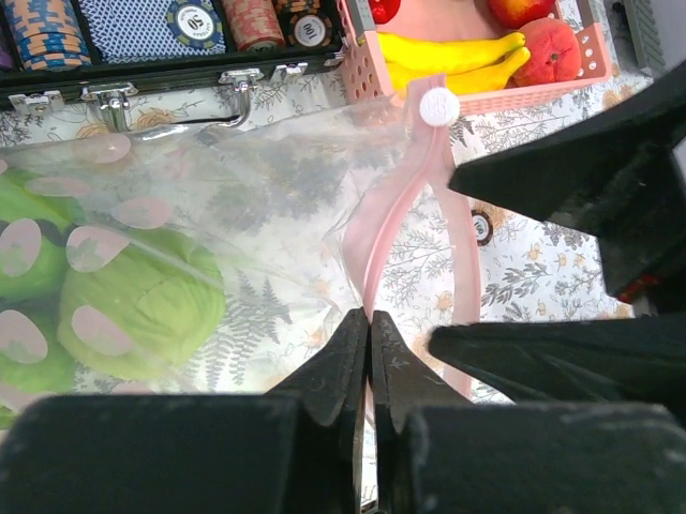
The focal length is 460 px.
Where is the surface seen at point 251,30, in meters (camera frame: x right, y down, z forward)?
(-0.071, -0.178, 0.367)

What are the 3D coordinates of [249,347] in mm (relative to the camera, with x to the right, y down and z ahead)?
(-75, 74, 380)

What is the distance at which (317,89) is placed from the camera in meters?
0.43

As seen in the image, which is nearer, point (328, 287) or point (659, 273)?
point (659, 273)

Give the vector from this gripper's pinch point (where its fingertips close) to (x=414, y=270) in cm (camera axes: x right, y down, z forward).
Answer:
(6.2, -0.7, 30.0)

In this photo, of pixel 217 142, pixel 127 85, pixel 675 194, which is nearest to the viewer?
pixel 675 194

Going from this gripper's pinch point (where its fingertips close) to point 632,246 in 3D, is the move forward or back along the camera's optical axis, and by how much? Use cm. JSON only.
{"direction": "forward", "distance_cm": 3.6}

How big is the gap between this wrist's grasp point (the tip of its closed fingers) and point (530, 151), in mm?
105

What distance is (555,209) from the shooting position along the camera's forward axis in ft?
0.68

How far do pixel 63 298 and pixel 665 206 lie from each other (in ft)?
0.99

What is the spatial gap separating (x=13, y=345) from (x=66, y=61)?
0.596 ft

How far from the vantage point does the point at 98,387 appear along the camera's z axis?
0.28 meters

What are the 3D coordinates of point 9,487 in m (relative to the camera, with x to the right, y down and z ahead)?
(-0.022, 0.015, 0.031)

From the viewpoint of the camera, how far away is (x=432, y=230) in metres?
0.46

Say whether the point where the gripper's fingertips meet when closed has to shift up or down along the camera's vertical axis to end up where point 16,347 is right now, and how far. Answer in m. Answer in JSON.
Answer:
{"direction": "down", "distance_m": 0.031}

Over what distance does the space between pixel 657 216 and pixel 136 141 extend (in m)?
0.35

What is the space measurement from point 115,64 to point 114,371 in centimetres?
21.1

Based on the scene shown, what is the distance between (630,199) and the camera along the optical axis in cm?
19.5

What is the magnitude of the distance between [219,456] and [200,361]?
1.162 feet

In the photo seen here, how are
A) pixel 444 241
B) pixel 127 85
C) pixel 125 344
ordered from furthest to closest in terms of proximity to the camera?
pixel 444 241
pixel 127 85
pixel 125 344

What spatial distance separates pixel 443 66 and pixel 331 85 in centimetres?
11.1

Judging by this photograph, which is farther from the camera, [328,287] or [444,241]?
[444,241]

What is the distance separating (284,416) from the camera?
0.04 meters

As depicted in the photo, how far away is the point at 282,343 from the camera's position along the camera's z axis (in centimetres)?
39.1

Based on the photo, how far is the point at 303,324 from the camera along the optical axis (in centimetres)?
39.9

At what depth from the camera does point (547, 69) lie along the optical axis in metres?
0.47

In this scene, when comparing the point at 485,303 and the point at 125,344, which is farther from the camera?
the point at 485,303
